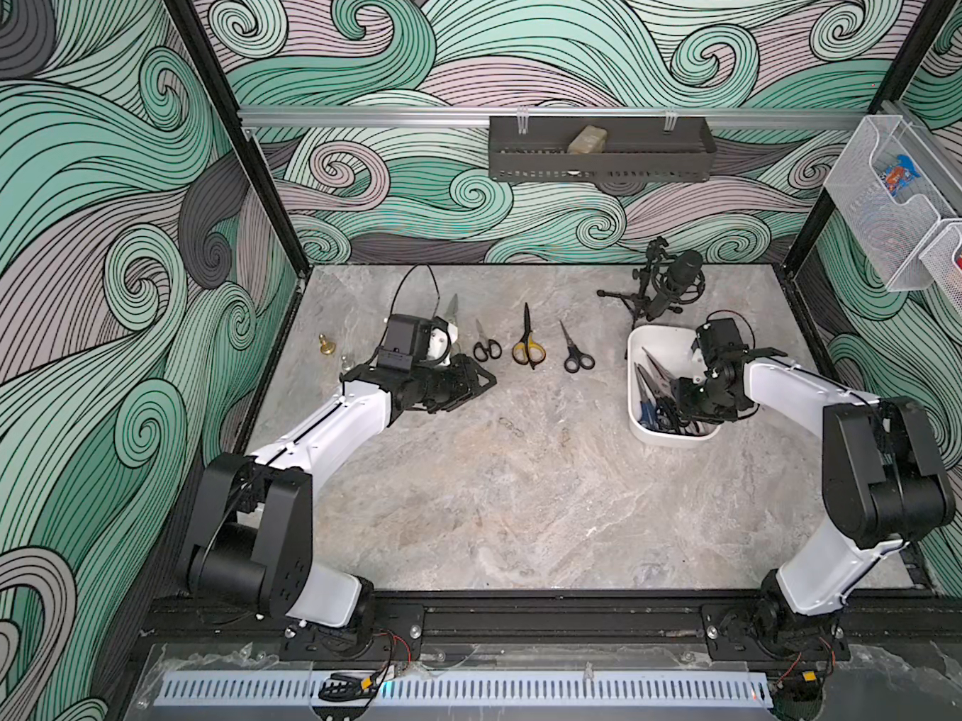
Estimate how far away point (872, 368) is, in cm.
100.3
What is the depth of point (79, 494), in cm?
65.0
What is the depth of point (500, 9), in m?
0.850
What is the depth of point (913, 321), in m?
0.900
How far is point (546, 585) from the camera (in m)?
0.796
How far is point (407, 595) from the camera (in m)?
0.792
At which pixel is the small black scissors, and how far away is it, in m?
(483, 348), 1.087 m
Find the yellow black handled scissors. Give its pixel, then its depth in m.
(527, 349), 1.070 m
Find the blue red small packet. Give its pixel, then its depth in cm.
(896, 177), 85.6 cm
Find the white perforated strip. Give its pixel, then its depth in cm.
(584, 688), 71.1 cm
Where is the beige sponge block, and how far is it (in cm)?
(590, 140), 92.7 cm
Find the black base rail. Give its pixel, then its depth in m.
(808, 625), 0.648 m
